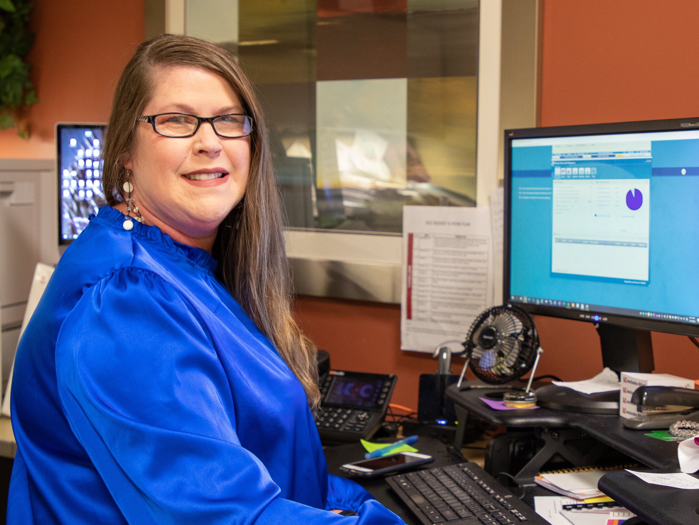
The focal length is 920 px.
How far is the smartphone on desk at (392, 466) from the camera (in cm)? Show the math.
Endpoints: (340, 473), (431, 456)
True span ≈ 15.4 cm
Apparent span = √((431 − 340)² + (473 − 456)²) = 93 px
Depth = focal length × true span ÷ apparent span = 920 × 15.4 ÷ 93 = 152.3 cm
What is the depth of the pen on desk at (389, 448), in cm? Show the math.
Endpoints: (362, 443), (418, 438)
True span ≈ 10.3 cm
Apparent span = √((418 − 362)² + (443 − 438)²) = 56 px
Depth = focal length × true span ÷ apparent span = 920 × 10.3 ÷ 56 = 169.2 cm
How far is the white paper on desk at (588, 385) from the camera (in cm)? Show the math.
Endpoints: (552, 383), (618, 375)
True span ≈ 11.8 cm
Apparent span = √((618 − 552)² + (383 − 375)²) = 66 px
Depth = focal length × true span ÷ apparent span = 920 × 11.8 ÷ 66 = 164.5 cm
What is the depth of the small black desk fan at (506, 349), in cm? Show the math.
Endpoints: (516, 306), (516, 400)
True span ≈ 17.5 cm
Apparent span = 400 − 306 = 94 px
Depth = focal length × true span ÷ apparent span = 920 × 17.5 ÷ 94 = 171.3 cm
